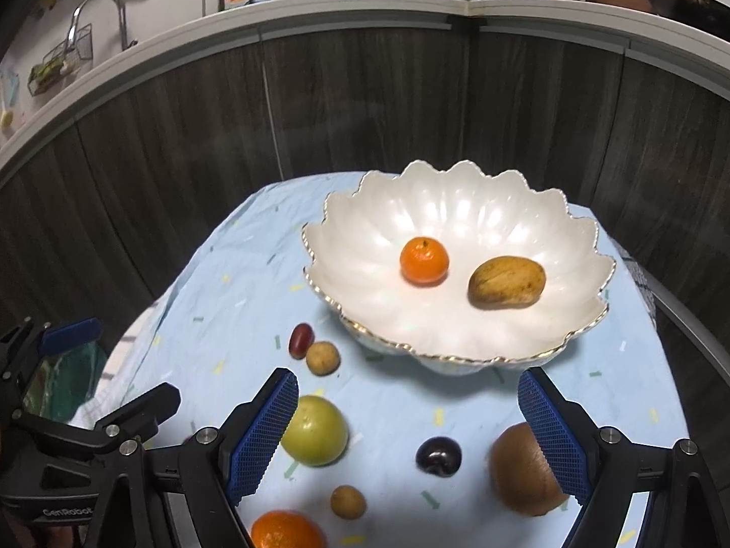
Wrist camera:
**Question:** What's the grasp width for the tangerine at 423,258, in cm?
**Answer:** 4.6

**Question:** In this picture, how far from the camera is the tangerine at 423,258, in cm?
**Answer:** 28.3

